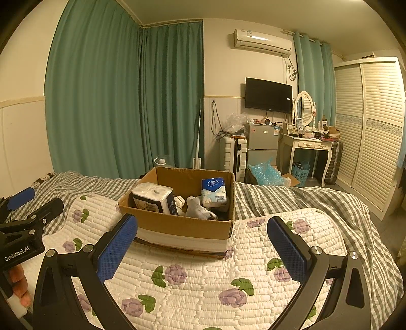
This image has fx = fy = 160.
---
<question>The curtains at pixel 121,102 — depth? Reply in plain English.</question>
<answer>Roughly 1.51 m.</answer>
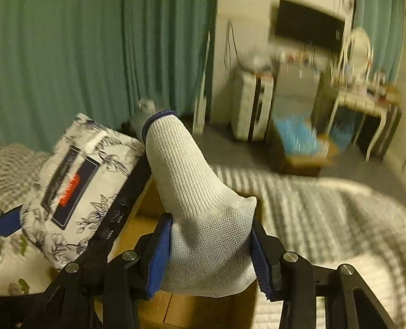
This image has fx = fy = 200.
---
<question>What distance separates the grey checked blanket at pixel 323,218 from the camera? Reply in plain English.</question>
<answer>Approximately 0.34 m.</answer>
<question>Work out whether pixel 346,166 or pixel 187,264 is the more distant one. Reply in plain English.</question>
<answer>Pixel 346,166 is further away.</answer>
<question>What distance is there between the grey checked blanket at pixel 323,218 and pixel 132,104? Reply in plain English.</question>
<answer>Roughly 2.09 m.</answer>
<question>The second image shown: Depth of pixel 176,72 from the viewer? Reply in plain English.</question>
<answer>Close to 1.83 m.</answer>
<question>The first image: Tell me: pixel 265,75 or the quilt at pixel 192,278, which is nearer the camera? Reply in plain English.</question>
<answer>The quilt at pixel 192,278 is in front.</answer>
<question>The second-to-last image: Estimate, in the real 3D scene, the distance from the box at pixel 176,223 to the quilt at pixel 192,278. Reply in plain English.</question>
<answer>Roughly 0.12 m in a straight line.</answer>
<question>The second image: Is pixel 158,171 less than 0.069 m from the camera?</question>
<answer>No.</answer>
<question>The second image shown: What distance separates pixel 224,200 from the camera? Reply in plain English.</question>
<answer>Its depth is about 0.11 m.</answer>
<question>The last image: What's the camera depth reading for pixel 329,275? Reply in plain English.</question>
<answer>Approximately 0.06 m.</answer>
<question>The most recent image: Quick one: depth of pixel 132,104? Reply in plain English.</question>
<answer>Maybe 2.00 m.</answer>
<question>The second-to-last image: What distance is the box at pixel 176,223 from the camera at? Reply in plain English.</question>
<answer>About 0.25 m.</answer>
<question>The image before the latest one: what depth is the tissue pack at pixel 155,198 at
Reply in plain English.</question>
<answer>Estimated at 0.27 m.</answer>
